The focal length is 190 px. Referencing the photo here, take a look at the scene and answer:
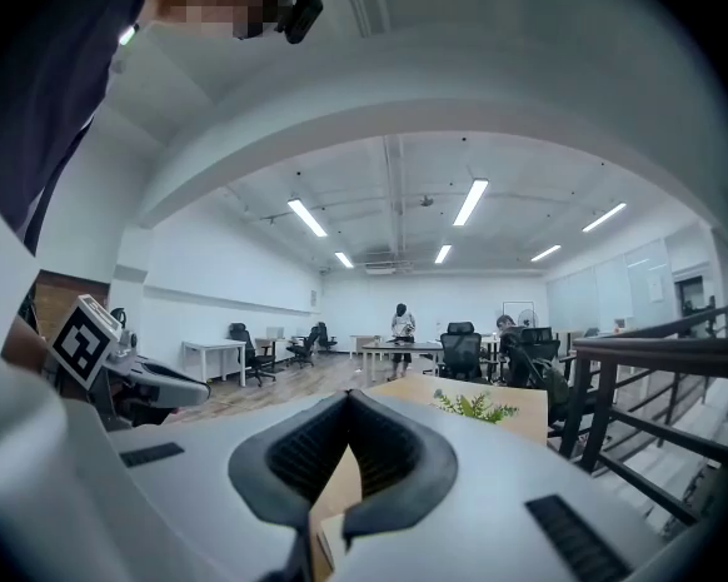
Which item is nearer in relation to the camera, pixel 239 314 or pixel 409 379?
pixel 409 379

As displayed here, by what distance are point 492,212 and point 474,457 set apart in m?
4.915

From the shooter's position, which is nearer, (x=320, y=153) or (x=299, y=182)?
(x=320, y=153)

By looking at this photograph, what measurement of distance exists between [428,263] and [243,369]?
218.29 inches

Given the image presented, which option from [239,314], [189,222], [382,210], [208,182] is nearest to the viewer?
[208,182]

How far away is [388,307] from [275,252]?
3602 millimetres

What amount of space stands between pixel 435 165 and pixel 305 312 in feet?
15.874

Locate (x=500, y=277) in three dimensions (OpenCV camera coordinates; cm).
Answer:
(431.0, -46.4, 529.8)

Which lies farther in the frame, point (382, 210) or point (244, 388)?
point (382, 210)

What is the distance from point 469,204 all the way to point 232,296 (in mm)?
4232

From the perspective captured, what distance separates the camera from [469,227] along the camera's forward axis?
14.302ft

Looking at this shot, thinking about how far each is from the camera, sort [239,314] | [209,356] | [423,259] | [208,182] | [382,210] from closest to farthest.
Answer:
[208,182] → [209,356] → [239,314] → [382,210] → [423,259]

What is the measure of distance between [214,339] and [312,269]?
3.751m

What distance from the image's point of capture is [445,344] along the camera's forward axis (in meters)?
2.230

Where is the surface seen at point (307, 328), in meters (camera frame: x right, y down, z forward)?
(-1.727, 1.139, 5.534)

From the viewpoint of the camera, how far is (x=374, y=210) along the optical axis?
3743mm

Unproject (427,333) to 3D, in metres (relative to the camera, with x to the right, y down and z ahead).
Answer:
(1.927, 1.282, 5.555)

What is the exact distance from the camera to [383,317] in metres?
5.862

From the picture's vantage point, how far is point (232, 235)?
9.824ft

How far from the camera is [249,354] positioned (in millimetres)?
2905

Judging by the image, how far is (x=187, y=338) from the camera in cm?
213.9

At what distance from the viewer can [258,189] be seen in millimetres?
2733

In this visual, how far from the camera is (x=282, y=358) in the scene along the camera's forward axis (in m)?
4.267
